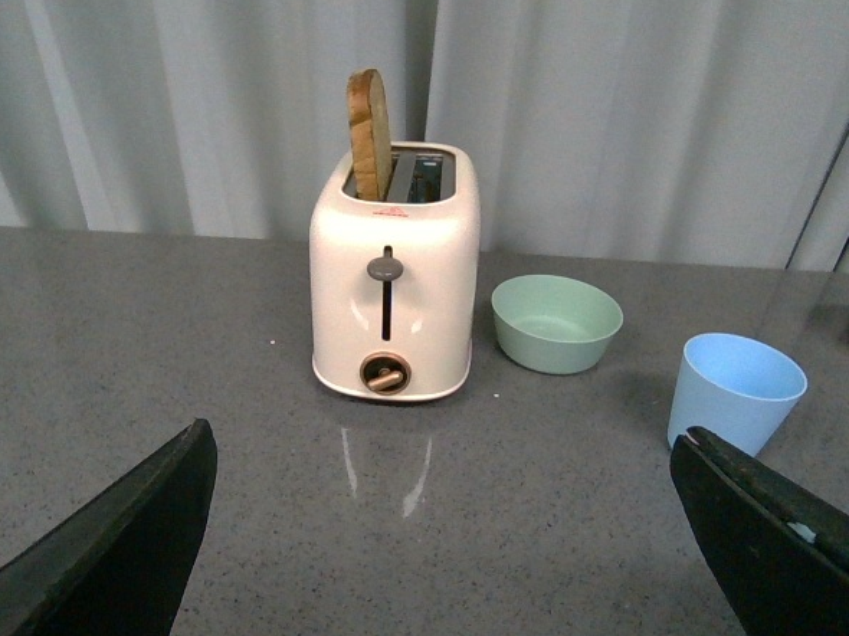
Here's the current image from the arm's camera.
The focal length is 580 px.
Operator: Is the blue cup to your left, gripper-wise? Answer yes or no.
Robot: no
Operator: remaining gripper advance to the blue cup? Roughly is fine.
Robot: 283 millimetres
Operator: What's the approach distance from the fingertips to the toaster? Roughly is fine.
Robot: 275 millimetres
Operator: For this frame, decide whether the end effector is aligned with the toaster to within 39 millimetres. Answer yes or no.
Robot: no
